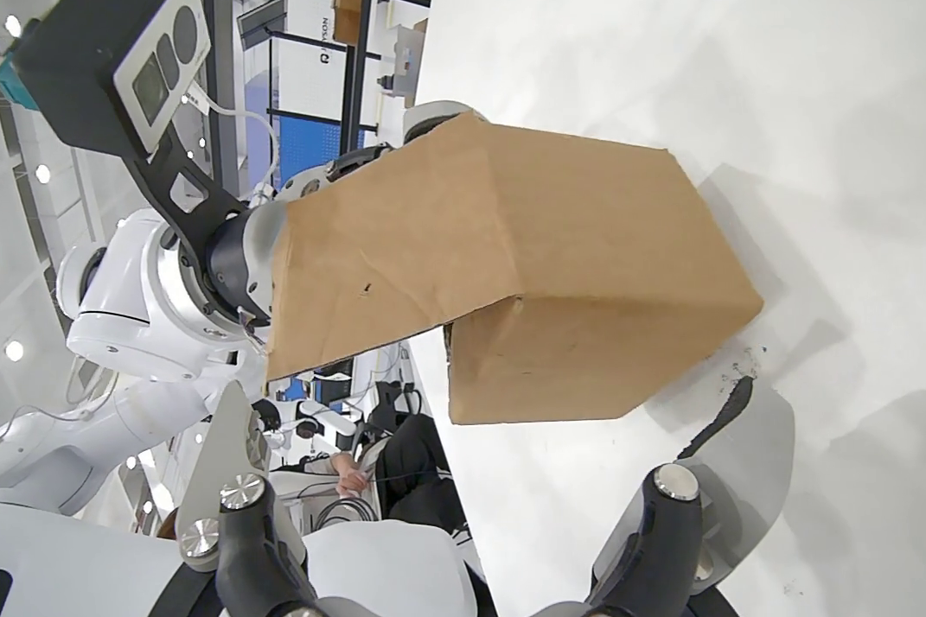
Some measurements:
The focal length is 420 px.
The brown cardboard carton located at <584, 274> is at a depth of 11.2cm.
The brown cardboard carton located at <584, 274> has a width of 10.6cm.
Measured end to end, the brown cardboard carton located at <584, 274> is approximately 15.6cm.
